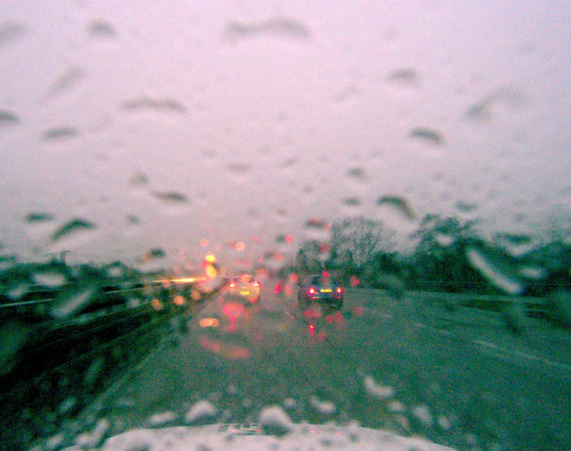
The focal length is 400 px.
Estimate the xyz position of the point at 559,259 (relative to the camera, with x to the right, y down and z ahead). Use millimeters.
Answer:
(17844, 2351, 28431)

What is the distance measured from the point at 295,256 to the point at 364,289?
3162 mm

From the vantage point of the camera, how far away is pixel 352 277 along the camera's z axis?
1684cm

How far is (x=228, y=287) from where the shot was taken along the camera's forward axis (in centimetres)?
2066

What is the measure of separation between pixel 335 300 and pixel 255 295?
5.52 meters

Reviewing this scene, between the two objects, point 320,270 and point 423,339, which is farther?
point 320,270

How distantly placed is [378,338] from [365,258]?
8.00 metres

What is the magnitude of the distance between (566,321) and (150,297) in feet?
43.0

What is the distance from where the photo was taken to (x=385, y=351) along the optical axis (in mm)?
7634

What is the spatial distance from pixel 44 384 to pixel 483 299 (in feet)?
66.9

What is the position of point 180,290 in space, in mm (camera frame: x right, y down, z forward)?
(-5344, 3203, 19390)

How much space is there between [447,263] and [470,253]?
201 cm

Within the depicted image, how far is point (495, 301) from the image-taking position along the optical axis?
65.6 feet

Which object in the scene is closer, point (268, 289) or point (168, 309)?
point (168, 309)

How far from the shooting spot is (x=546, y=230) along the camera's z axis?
2900cm

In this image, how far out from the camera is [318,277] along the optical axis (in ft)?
55.9

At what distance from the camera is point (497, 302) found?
1836 cm

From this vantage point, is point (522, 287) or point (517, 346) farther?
point (522, 287)

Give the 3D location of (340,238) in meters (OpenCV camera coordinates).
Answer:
(2.18, 0.58, 16.98)

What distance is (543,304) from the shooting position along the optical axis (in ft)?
57.5

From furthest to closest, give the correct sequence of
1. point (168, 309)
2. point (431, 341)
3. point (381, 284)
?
point (381, 284)
point (168, 309)
point (431, 341)

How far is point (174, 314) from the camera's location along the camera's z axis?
569 inches

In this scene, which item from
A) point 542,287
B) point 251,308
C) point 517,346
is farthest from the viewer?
point 542,287
